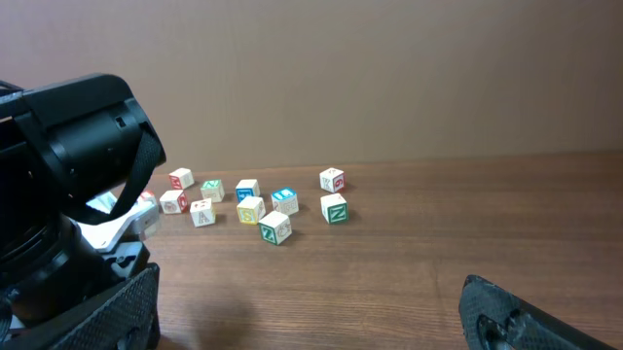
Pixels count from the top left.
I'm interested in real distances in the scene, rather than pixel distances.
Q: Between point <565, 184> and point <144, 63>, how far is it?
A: Approx. 75.1 cm.
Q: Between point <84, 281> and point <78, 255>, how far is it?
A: Approx. 1.8 cm.
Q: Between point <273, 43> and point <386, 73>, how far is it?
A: Approx. 20.9 cm.
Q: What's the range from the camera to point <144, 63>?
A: Approx. 60.4 cm.
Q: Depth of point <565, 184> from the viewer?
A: Approx. 47.2 cm.
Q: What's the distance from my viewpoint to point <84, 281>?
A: Approx. 19.9 cm.
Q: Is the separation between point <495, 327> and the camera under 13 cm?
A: Yes.
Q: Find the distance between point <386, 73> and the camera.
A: Approx. 55.6 cm.
